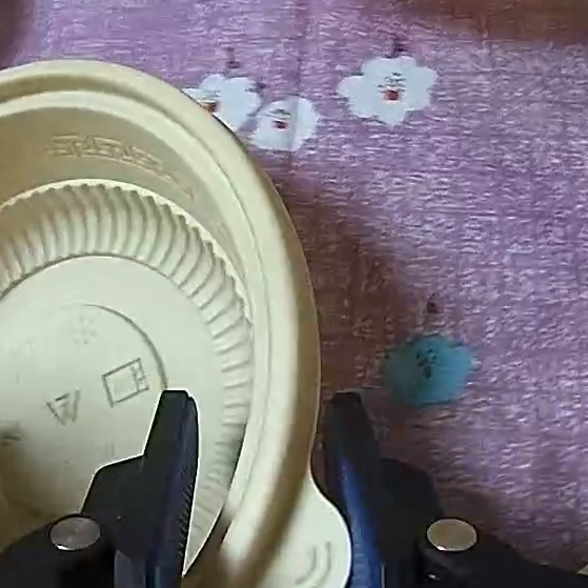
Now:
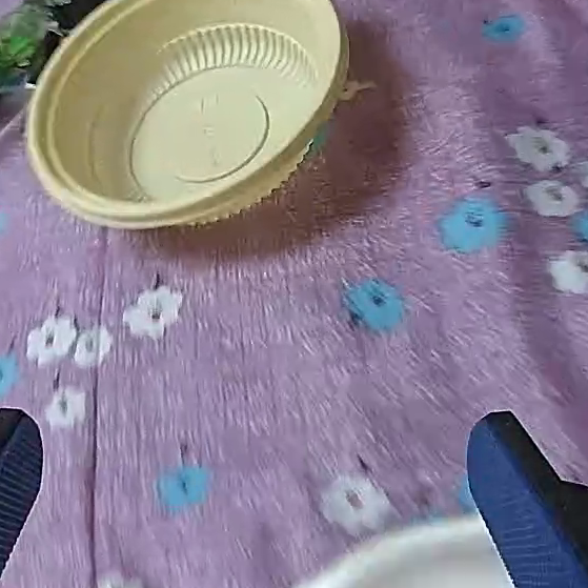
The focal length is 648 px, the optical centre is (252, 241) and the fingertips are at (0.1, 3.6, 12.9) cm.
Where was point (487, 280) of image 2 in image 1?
out of view
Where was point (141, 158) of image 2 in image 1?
out of view
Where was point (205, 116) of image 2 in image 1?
out of view
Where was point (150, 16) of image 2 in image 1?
out of view
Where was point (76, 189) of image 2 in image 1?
out of view
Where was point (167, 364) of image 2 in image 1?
[410, 170]
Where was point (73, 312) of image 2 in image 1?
[254, 72]
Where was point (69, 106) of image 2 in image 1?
out of view
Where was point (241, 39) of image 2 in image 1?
out of view
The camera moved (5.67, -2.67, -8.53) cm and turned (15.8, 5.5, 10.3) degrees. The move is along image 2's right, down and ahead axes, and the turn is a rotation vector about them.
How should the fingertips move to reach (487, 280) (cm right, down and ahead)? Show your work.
In image 1: out of view, so can't triangulate
Estimated depth ≈ 21.8 cm
Right of the camera ≈ 8.3 cm
Down from the camera ≈ 1.4 cm
Offset = (right, down, depth) - fingertips = (8.3, 1.4, 21.8) - (0.1, 3.6, 12.9) = (8.2, -2.2, 8.9) cm
Would closing now pinch that exact spot? no
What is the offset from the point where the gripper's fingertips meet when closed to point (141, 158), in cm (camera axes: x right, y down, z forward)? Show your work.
In image 1: out of view, so can't triangulate
Estimated depth ≈ 30.7 cm
Right of the camera = (x - centre x) × depth / focal length = (141 - 252) × 30.7 / 648 = -5.3 cm
Down from the camera = (y - centre y) × depth / focal length = (158 - 241) × 30.7 / 648 = -3.9 cm
Offset = (right, down, depth) - fingertips = (-5.3, -3.9, 30.7) - (0.1, 3.6, 12.9) = (-5.4, -7.5, 17.8) cm
Would closing now pinch that exact spot? no
